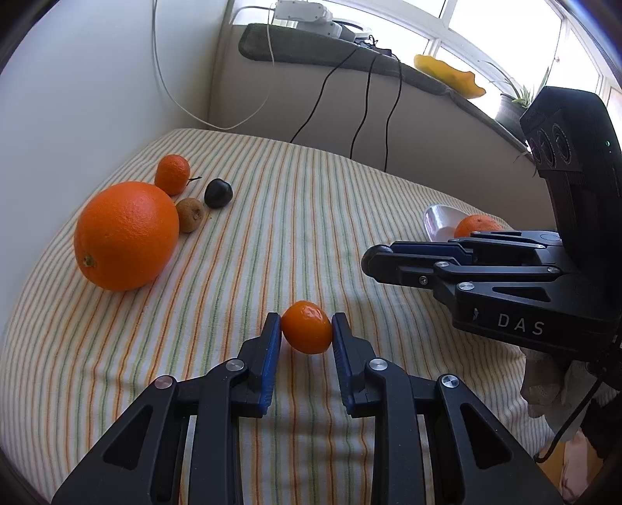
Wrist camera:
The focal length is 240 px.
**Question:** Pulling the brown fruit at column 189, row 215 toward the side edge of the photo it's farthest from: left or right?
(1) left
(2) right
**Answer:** (2) right

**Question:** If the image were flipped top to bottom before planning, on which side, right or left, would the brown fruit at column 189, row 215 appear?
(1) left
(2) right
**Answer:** (1) left

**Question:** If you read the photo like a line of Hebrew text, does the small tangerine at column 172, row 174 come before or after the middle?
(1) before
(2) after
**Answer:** (2) after

